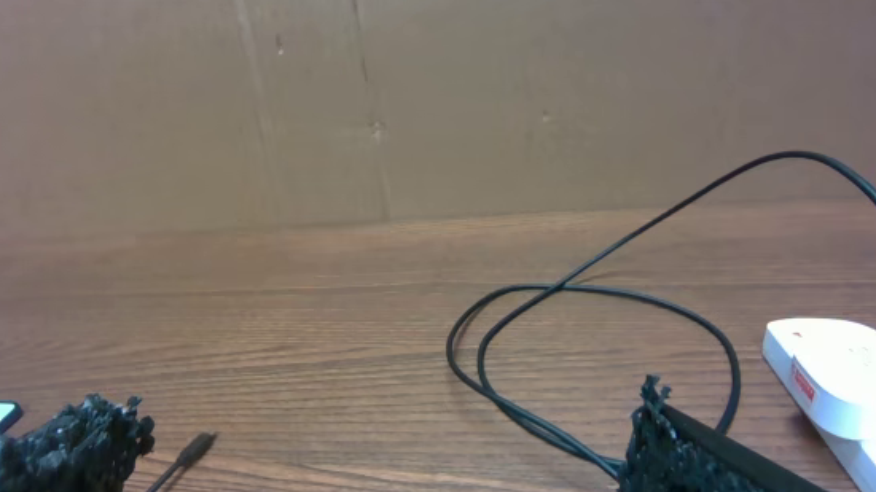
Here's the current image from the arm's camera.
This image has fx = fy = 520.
the socket at pixel (836, 376) fingertip range = 287 mm
